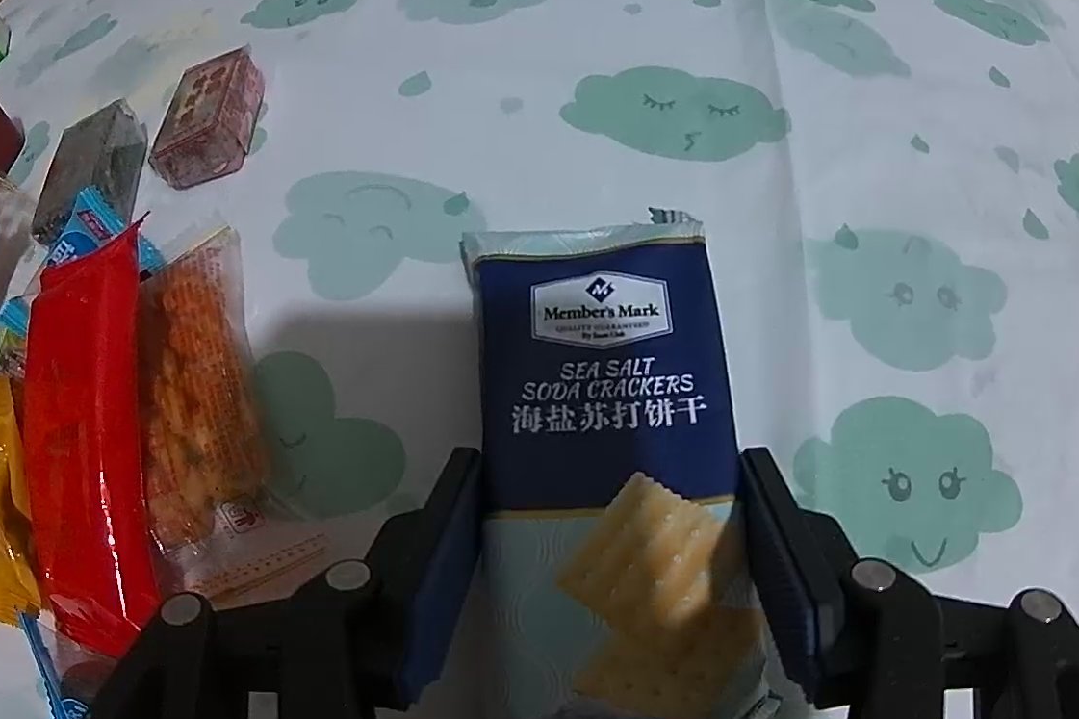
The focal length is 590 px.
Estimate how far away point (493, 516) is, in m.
0.103
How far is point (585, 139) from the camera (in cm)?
17.5
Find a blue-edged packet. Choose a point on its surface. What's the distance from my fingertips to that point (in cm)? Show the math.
Where the fingertips would meet: at (612, 468), depth ≈ 12.9 cm
Blue-edged packet: at (627, 618), depth ≈ 9.3 cm
Forward = object depth - fingertip depth = 9.3 - 12.9 = -3.6 cm
Right of the fingertips ≈ 0.2 cm
Down from the fingertips ≈ 1.8 cm
Distance = √(forward² + right² + down²) = √((-3.6)² + 0.2² + 1.8²) = 4.0 cm
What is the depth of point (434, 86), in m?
0.189
